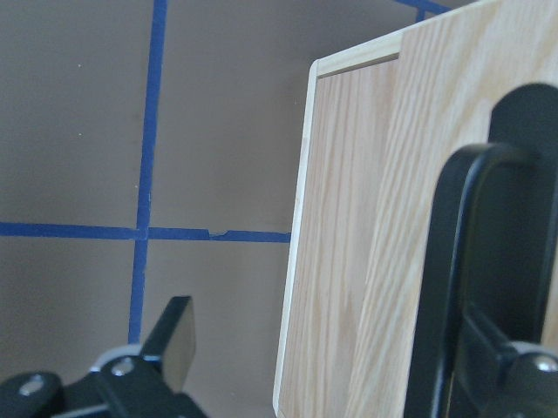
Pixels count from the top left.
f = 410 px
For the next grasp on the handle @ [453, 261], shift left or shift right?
Right, as far as I can tell.
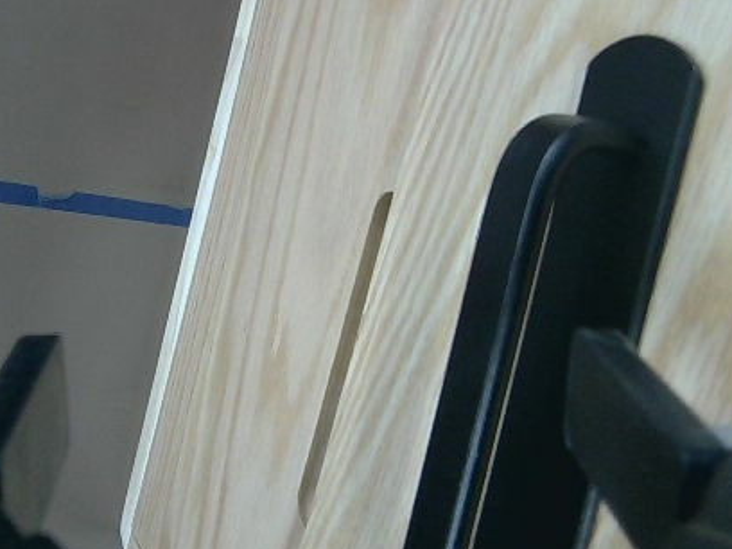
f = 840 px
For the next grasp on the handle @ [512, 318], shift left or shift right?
Right, as far as I can tell.
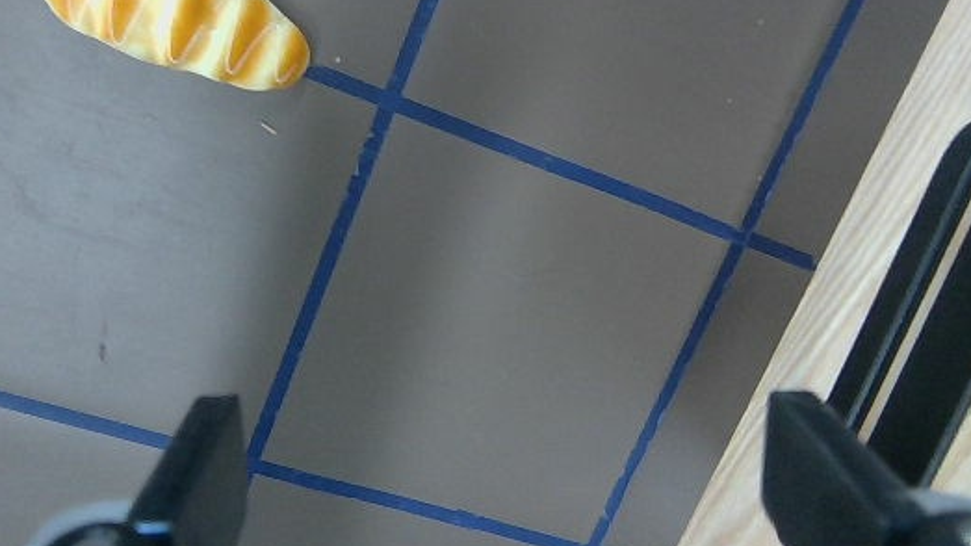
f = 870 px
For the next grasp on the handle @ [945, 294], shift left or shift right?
Right, as far as I can tell.
